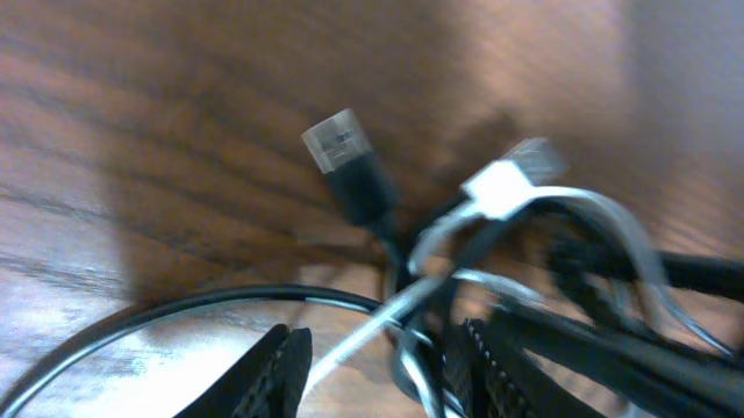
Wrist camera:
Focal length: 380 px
<question>Does reaching the black USB plug mean moving the hand left or right?</question>
<answer>left</answer>
<question>Is the black USB plug beyond where the jaws end up after a 0.05m advance along their pointing direction?</question>
<answer>No</answer>
